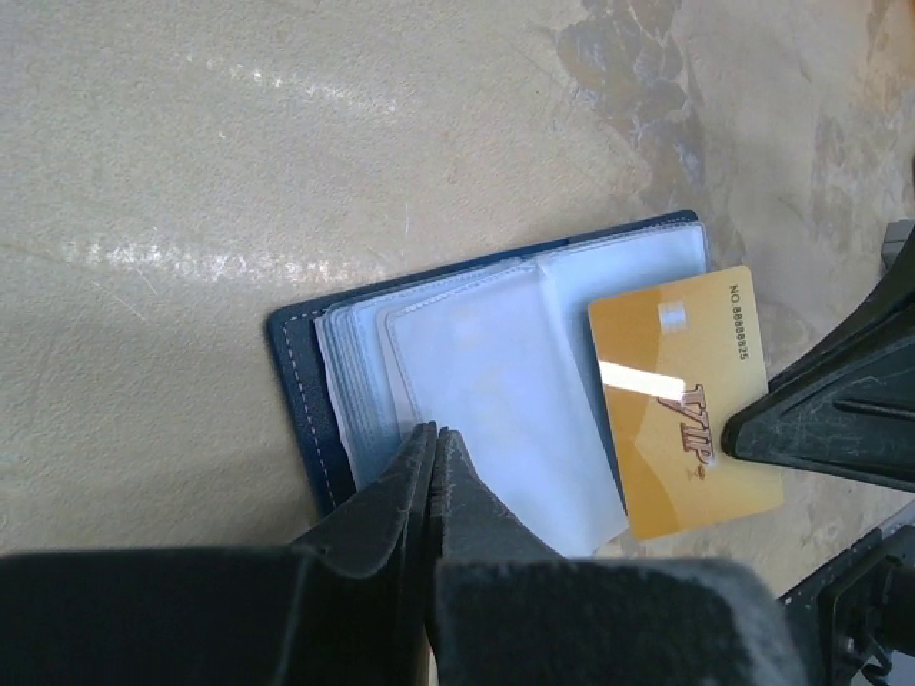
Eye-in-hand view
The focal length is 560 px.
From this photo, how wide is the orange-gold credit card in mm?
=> Probably around 53 mm.
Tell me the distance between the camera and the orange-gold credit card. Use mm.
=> It's 179 mm away.
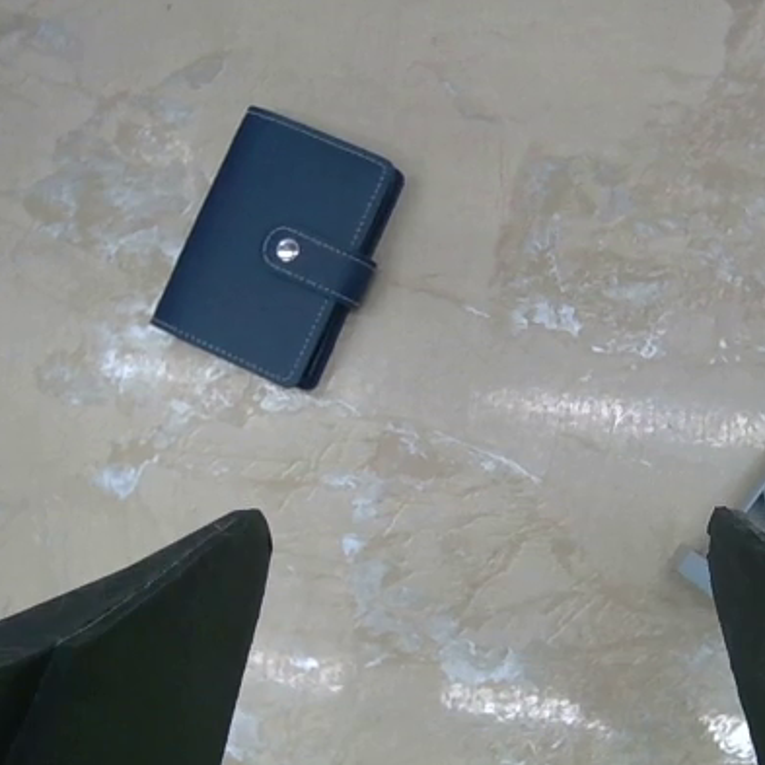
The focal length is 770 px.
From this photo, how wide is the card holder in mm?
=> Probably around 80 mm.
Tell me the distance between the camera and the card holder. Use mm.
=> It's 313 mm away.
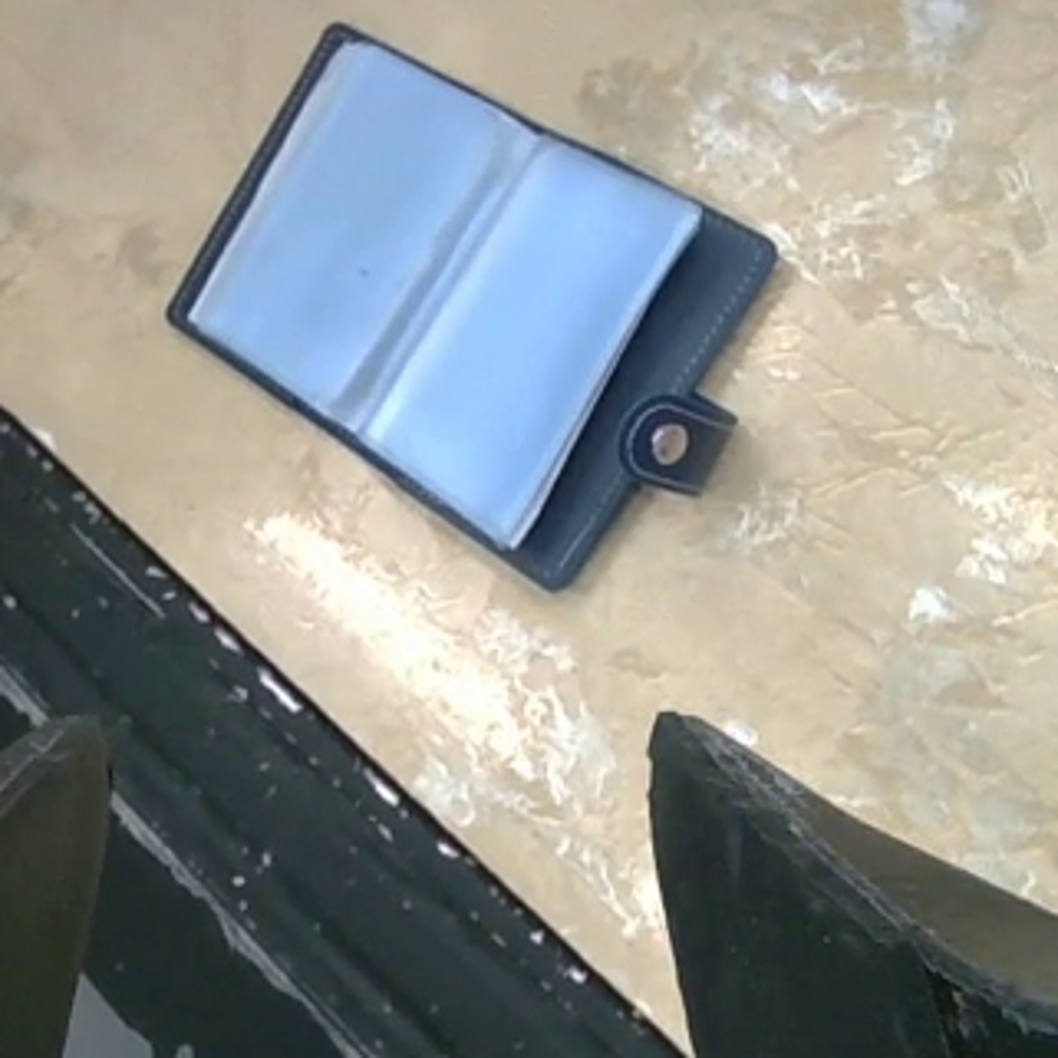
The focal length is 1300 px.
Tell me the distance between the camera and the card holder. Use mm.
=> It's 350 mm away.
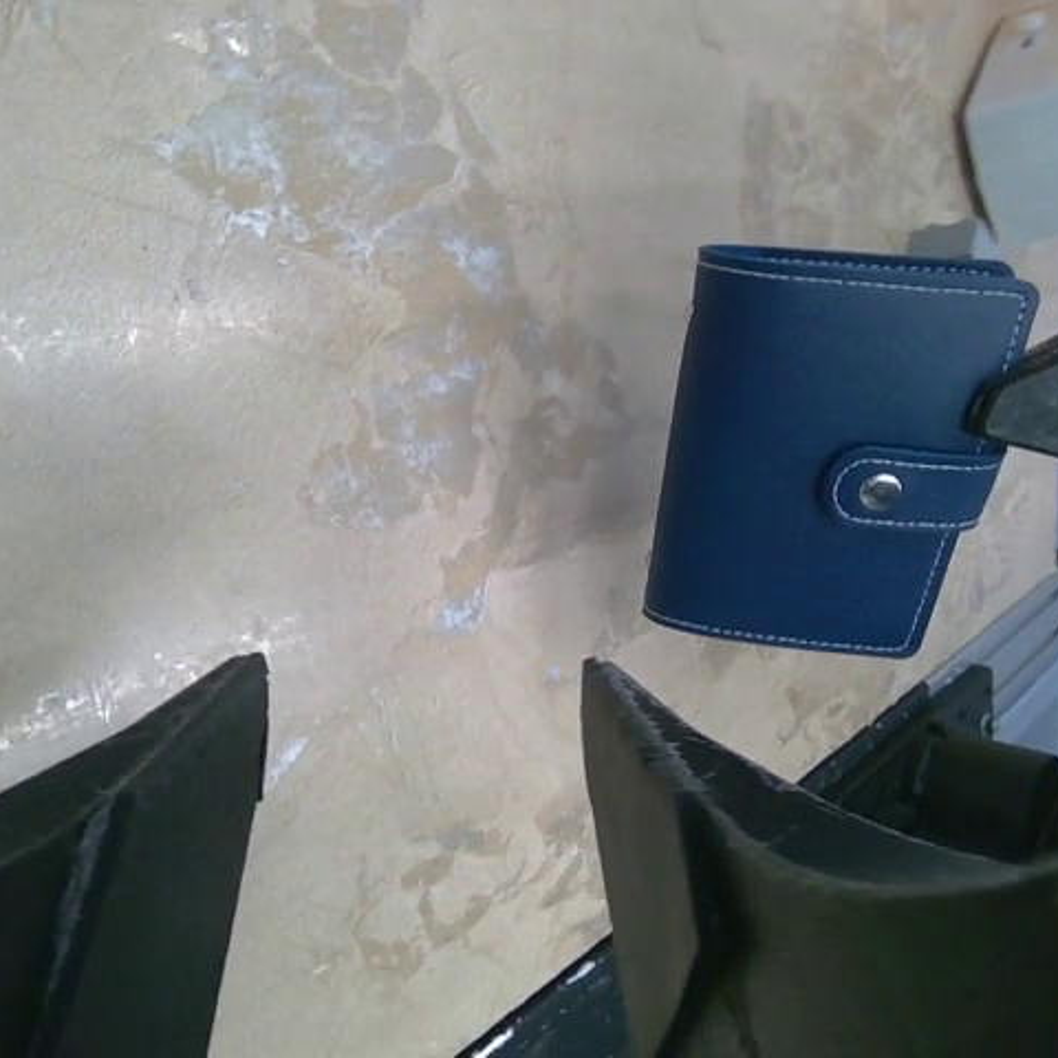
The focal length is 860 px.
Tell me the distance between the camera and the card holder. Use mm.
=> It's 207 mm away.
